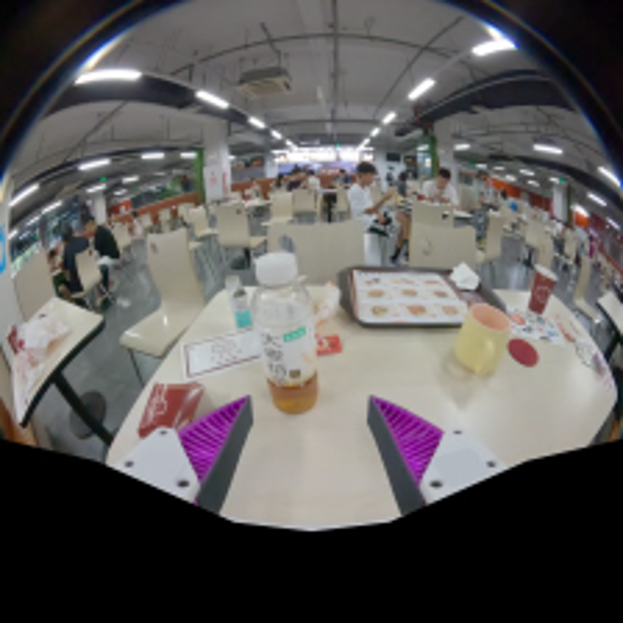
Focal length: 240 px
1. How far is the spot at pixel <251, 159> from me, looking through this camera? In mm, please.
About 6642 millimetres from the camera.
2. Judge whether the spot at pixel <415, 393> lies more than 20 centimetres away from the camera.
Yes
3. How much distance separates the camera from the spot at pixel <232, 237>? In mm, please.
It's 2119 millimetres away.
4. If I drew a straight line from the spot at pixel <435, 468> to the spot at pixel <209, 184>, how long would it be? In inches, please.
Approximately 319.5 inches.
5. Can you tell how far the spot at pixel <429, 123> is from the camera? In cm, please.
Depth: 471.0 centimetres.
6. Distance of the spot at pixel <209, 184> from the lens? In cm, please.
636.4 centimetres from the camera.
